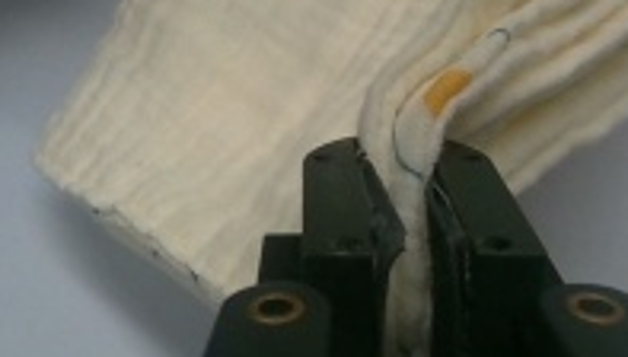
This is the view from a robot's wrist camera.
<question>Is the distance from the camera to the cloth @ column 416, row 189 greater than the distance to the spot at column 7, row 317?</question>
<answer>No</answer>
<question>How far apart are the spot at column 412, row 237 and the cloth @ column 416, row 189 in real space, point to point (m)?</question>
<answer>0.007</answer>
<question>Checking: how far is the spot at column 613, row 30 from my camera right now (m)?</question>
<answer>0.112</answer>
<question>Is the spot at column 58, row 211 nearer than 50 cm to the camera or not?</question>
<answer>Yes</answer>
